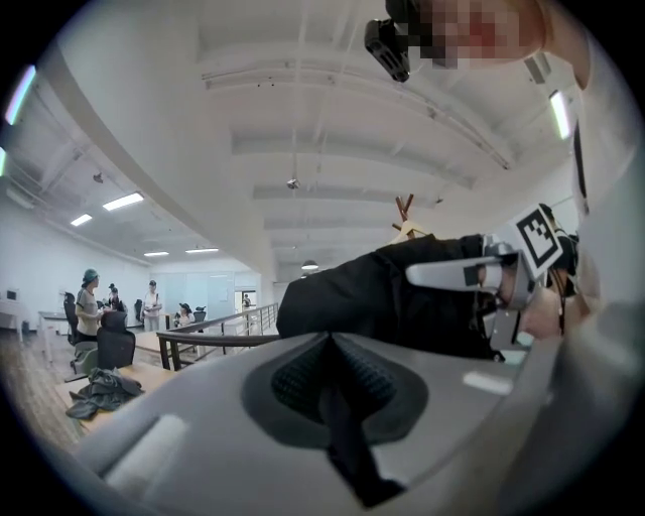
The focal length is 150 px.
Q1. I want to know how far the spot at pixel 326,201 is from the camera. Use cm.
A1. Looks like 415 centimetres.

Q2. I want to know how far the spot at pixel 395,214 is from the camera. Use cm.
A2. Looks like 515 centimetres.

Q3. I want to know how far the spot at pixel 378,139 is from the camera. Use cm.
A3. Looks like 228 centimetres.

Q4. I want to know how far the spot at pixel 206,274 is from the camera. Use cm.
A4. Looks like 485 centimetres.

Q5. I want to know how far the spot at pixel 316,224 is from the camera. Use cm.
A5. Looks like 523 centimetres.

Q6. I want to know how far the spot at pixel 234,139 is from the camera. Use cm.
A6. Looks like 195 centimetres.

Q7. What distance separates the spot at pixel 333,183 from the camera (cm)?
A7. About 354 centimetres from the camera.

